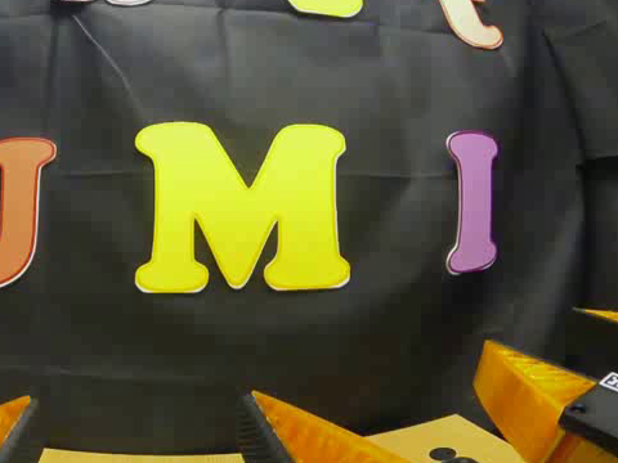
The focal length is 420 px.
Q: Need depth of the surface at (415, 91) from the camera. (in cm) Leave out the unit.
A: 76.0
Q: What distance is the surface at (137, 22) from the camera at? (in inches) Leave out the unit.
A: 23.3
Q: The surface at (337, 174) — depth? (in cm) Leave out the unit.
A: 67.6
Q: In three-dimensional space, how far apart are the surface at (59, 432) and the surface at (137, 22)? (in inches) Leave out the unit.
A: 32.4
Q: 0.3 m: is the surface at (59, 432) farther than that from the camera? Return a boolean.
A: true
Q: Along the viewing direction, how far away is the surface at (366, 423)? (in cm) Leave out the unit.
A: 69.2
